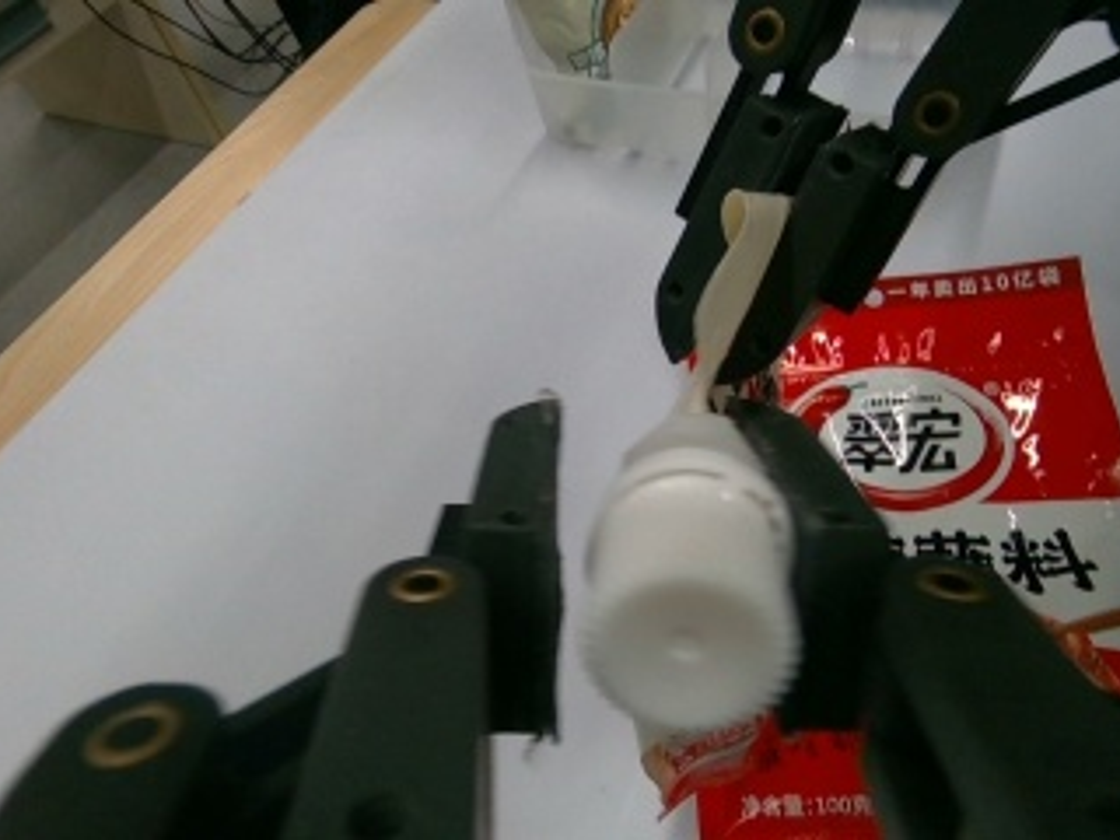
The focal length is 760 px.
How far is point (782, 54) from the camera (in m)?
0.096
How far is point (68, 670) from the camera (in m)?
0.300
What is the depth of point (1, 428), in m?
0.407
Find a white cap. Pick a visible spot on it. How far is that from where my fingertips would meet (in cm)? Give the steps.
Where the fingertips would meet: pixel (629, 470), depth ~ 11.4 cm
White cap: pixel (691, 628), depth ~ 7.0 cm
Ahead = object depth - fingertip depth = 7.0 - 11.4 = -4.4 cm
Right of the fingertips ~ 0.2 cm
Down from the fingertips ~ 1.2 cm
Total distance = sqrt(ahead**2 + right**2 + down**2) = sqrt((-4.4)**2 + 0.2**2 + 1.2**2) = 4.6 cm
